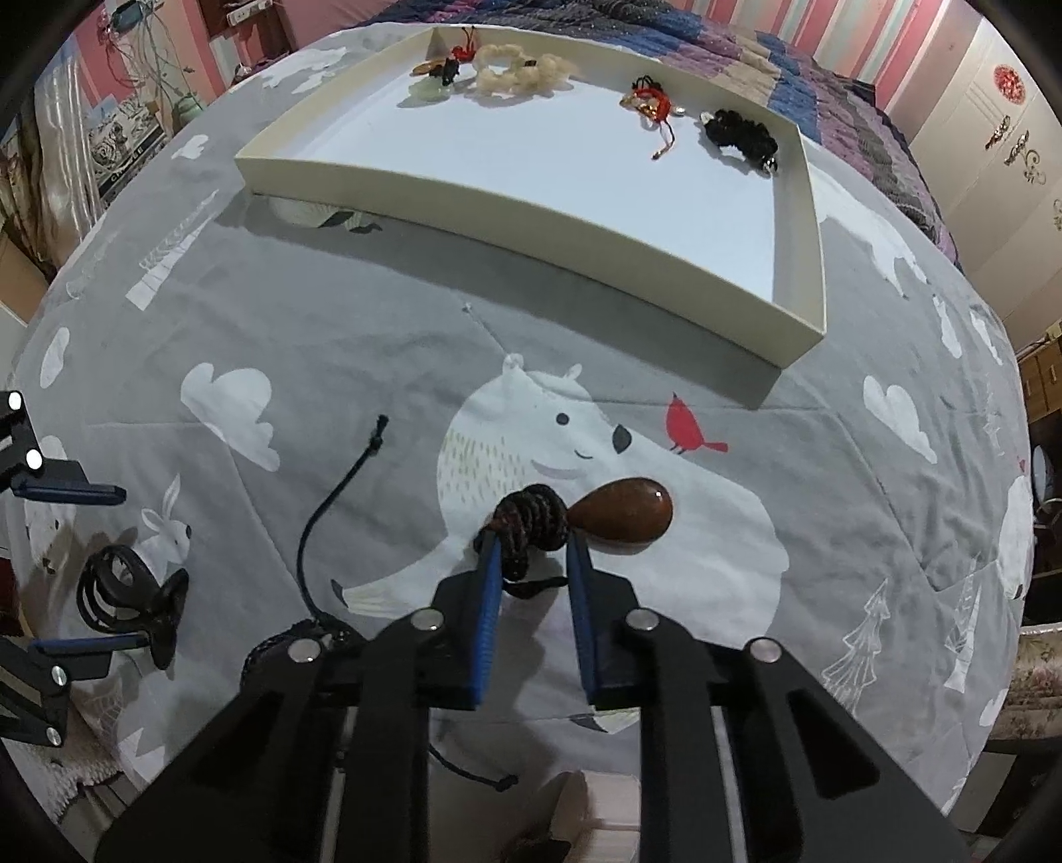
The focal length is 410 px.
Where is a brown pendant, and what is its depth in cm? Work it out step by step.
Position in the image: (628, 516)
Edge pixels: (618, 479), (622, 546)
Apparent size = sqrt((622 - 618)^2 + (546 - 479)^2) = 67 px
Actual size: about 2.4 cm
Distance = focal length * actual size / apparent size = 410 * 2.4 / 67 = 14.7 cm
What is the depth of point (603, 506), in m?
0.137
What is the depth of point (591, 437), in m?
0.151
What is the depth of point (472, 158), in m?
0.196
